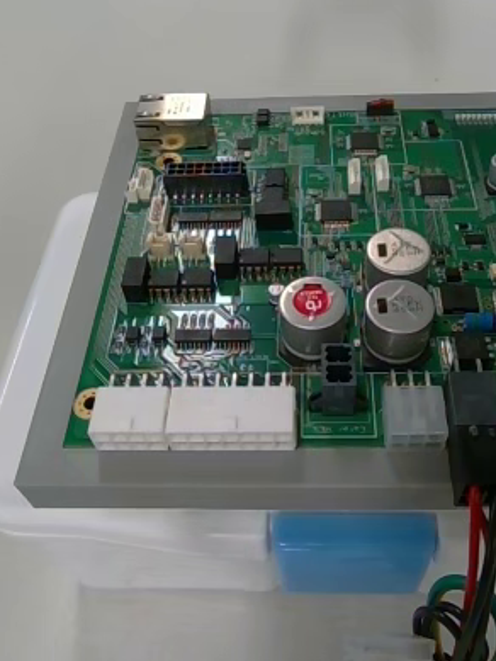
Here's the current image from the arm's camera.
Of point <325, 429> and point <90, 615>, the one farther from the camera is point <90, 615>.
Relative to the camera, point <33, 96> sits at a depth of 56.1 cm.
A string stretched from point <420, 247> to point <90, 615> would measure 22.1 cm.
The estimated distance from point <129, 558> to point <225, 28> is 50.0 cm.
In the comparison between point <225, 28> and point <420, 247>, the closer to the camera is point <420, 247>.
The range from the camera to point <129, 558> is 25.9 cm.
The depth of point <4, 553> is 32.0 cm.
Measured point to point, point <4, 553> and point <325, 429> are 21.7 cm apart.
